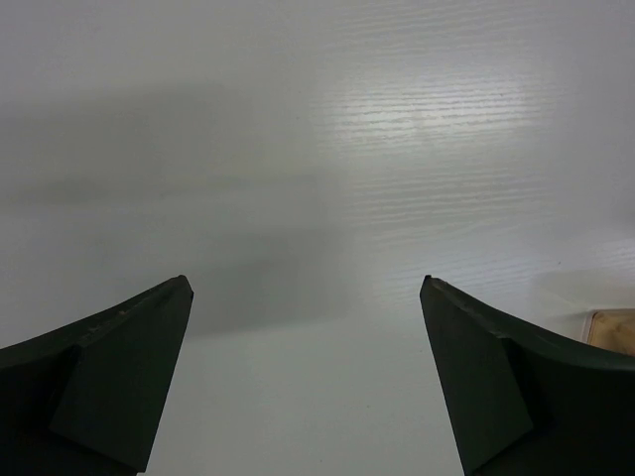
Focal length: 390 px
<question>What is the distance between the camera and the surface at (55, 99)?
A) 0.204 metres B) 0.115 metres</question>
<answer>A)</answer>
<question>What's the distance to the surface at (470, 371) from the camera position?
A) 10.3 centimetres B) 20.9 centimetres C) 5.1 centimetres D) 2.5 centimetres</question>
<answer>A)</answer>
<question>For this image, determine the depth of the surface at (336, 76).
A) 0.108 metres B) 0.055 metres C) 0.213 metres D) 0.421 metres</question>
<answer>C)</answer>
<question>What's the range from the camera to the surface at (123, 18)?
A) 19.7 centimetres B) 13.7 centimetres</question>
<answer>A)</answer>
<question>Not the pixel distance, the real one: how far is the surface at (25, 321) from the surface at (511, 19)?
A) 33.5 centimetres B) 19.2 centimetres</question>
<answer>A)</answer>
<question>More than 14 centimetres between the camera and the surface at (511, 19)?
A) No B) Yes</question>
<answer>B)</answer>
